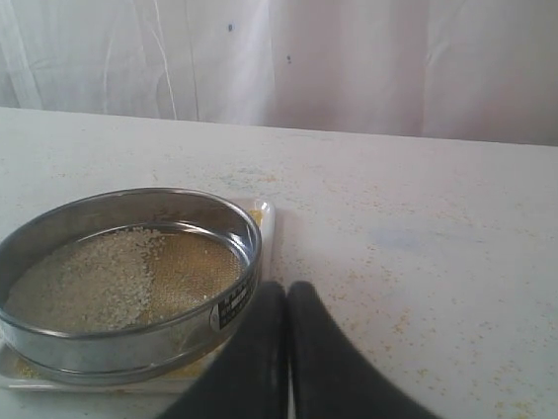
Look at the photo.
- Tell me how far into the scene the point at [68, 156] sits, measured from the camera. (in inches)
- 27.5 inches.
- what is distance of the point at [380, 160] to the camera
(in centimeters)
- 65.8 centimeters.
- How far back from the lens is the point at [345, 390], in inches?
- 2.8 inches.
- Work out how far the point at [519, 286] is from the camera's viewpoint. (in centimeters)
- 42.0 centimeters.
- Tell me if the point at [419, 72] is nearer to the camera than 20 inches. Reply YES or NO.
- NO.
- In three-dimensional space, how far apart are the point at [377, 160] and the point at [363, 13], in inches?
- 9.3 inches.
